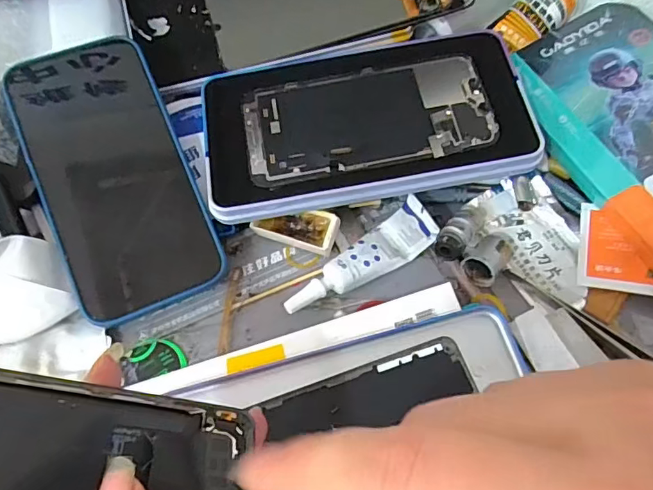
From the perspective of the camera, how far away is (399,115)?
0.969 feet

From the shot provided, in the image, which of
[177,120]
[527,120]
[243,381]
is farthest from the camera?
[177,120]

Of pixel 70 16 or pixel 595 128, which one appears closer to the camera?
pixel 595 128

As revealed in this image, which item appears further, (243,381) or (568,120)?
(568,120)

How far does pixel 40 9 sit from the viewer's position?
12.55 inches

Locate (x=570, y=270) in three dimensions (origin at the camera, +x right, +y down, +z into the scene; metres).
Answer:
(0.136, 0.014, 0.278)

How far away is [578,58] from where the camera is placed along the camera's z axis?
0.30 meters

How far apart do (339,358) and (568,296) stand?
0.436ft

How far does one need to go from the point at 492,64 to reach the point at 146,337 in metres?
0.26

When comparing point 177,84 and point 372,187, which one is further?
point 177,84

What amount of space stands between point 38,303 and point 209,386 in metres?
0.10

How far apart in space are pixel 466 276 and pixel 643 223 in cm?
9.6

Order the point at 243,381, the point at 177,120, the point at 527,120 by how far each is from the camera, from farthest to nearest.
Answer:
1. the point at 177,120
2. the point at 527,120
3. the point at 243,381

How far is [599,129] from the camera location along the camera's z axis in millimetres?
285

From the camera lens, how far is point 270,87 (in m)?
0.31

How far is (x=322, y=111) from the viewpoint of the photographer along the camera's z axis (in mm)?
299

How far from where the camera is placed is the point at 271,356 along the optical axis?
0.26m

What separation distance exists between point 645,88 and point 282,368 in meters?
0.26

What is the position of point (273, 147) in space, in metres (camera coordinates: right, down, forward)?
(-0.031, -0.057, 0.292)

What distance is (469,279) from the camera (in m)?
0.28

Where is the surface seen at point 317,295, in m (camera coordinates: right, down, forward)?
(-0.005, 0.028, 0.272)

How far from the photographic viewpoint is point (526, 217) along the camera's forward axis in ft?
0.96

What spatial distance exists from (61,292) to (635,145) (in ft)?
1.06
